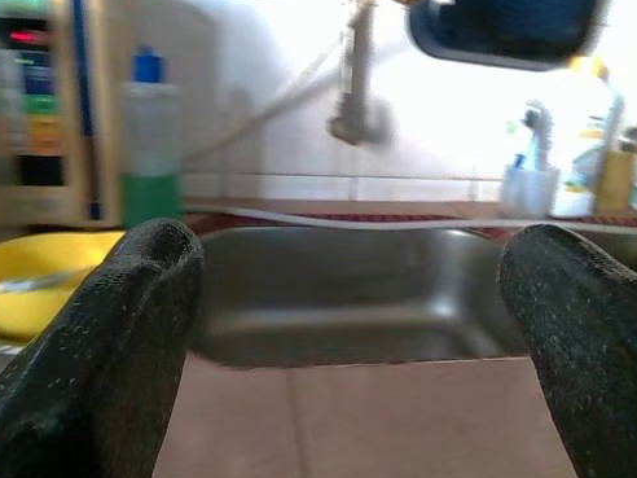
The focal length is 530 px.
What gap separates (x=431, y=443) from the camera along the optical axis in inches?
12.30

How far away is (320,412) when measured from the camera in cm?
33.1

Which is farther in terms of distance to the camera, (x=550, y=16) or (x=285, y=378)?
(x=550, y=16)

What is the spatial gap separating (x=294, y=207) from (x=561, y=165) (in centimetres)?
38.2

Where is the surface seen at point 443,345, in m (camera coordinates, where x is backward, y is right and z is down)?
(-0.690, 0.164, 0.139)

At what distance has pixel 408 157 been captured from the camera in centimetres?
75.5

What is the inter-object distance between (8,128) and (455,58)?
1.811ft

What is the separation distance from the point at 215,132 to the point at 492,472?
1.749 ft

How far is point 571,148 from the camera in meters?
0.72

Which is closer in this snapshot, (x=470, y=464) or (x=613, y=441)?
(x=613, y=441)

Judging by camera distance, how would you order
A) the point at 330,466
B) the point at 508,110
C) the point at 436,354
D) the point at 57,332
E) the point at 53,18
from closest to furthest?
the point at 57,332 < the point at 330,466 < the point at 53,18 < the point at 436,354 < the point at 508,110

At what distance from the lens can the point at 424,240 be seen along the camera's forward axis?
704mm

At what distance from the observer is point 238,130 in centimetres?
69.2

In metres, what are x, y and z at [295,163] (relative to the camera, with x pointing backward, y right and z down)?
(-0.725, -0.032, -0.105)

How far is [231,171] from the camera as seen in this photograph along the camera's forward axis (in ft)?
2.33

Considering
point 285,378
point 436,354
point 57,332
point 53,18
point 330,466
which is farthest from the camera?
point 436,354

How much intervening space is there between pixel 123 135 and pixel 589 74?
615 millimetres

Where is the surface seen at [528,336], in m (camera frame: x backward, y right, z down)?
(-0.094, 0.038, 0.017)

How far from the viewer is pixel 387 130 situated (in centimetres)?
73.5

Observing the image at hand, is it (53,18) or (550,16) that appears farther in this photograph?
(550,16)

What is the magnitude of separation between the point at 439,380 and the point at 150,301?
1.075 ft

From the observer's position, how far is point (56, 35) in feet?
1.52

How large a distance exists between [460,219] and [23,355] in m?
0.68
